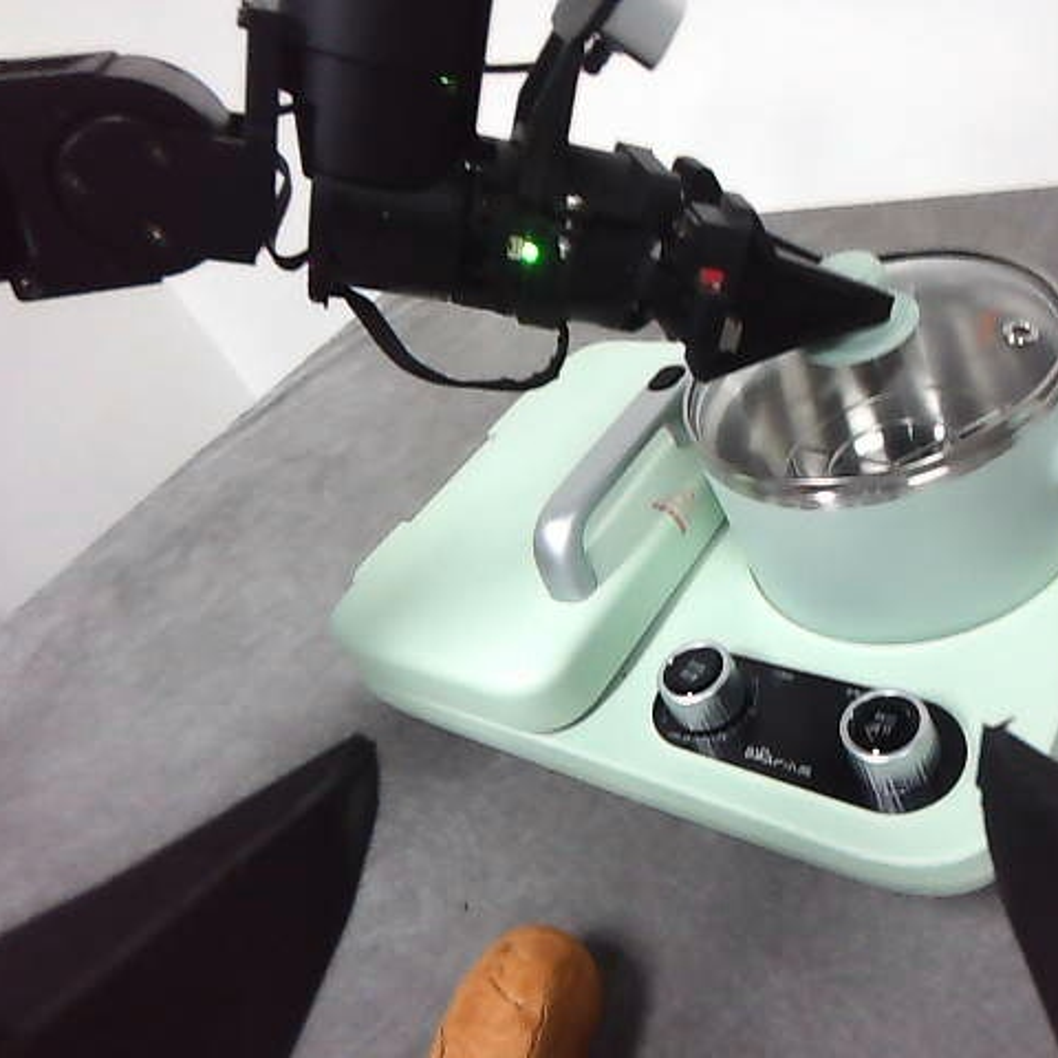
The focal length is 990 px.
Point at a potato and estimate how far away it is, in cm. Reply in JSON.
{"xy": [516, 995], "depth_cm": 36.4}
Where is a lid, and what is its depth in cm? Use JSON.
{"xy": [926, 331], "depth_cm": 39.3}
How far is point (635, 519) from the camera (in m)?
0.467
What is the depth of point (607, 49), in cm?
33.2
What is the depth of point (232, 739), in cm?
59.9
